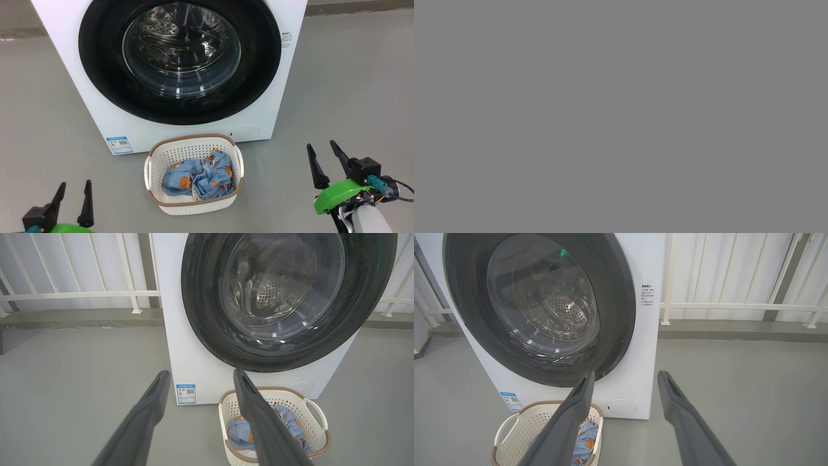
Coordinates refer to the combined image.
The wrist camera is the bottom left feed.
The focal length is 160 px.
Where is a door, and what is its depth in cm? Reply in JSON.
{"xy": [200, 297], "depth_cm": 36.5}
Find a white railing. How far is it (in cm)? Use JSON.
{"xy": [80, 294], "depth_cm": 109.6}
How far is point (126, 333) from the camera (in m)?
1.117
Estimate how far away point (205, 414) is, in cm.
59.1
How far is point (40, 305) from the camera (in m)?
1.202
